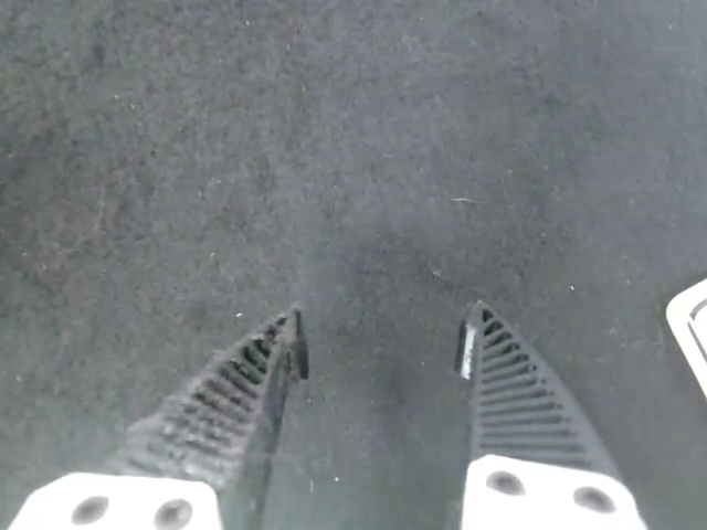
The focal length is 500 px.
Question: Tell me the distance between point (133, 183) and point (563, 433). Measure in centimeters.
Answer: 13.8 centimeters.

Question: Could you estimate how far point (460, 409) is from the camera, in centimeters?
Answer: 16.1 centimeters.

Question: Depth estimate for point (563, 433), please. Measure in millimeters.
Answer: 92 millimeters.

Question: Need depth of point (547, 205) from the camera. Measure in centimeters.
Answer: 17.1 centimeters.

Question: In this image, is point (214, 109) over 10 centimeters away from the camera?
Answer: Yep.

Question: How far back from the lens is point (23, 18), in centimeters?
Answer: 16.2 centimeters.

